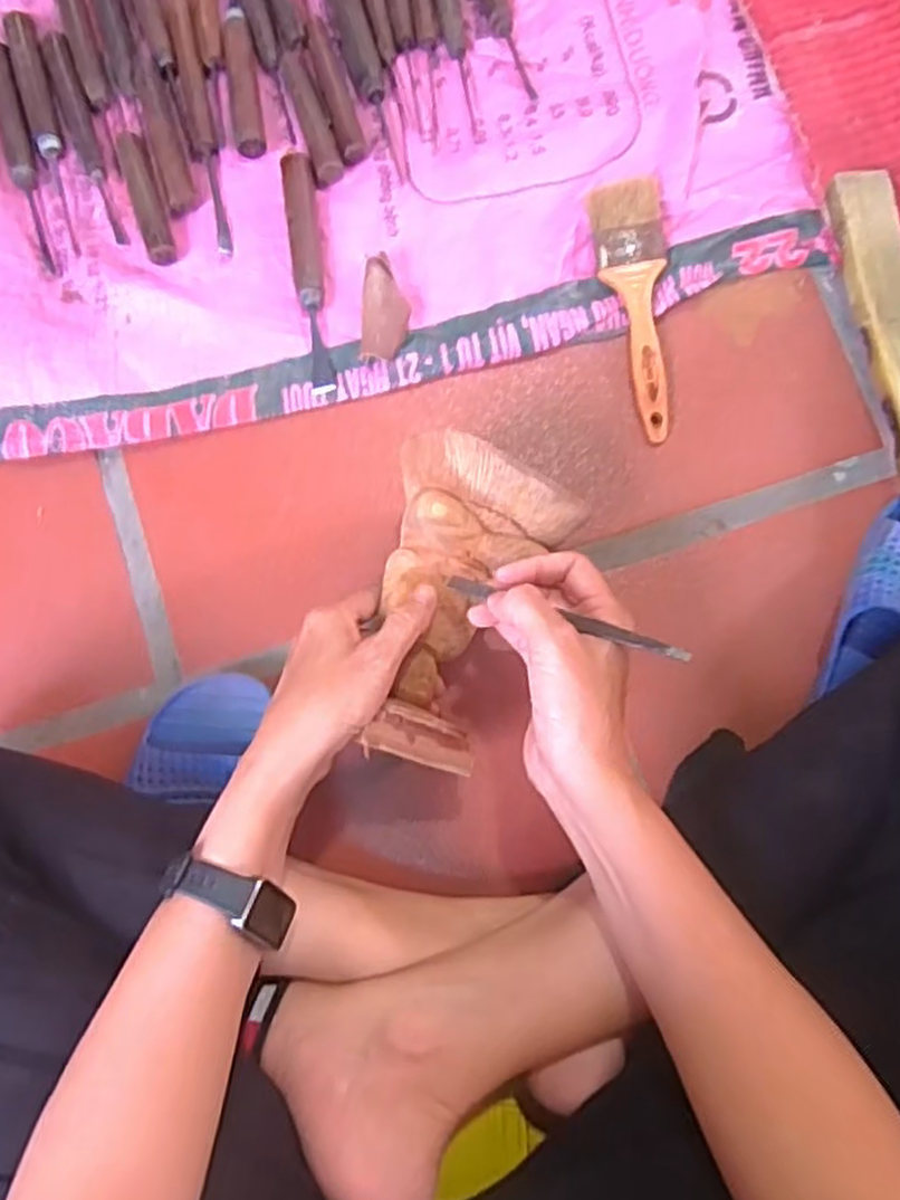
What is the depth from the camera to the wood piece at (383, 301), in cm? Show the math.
Edges: (384, 255), (384, 360)
Physical span across the view: about 7.2 cm
Apparent span = 360 - 255 = 105 px
Focal length: about 810 px
Distance = focal length * physical span / apparent span = 810 * 7.2 / 105 = 55.5 cm
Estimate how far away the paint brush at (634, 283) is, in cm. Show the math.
Edges: (622, 181), (652, 445)
Physical span across the view: about 18.0 cm
Apparent span = sqrt((652 - 622)^2 + (445 - 181)^2) = 266 px
Distance = focal length * physical span / apparent span = 810 * 18.0 / 266 = 54.8 cm
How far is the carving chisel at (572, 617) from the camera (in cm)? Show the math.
Edges: (448, 585), (689, 654)
Physical span across the view: about 13.2 cm
Apparent span = sqrt((689 - 448)^2 + (654 - 585)^2) = 251 px
Distance = focal length * physical span / apparent span = 810 * 13.2 / 251 = 42.6 cm
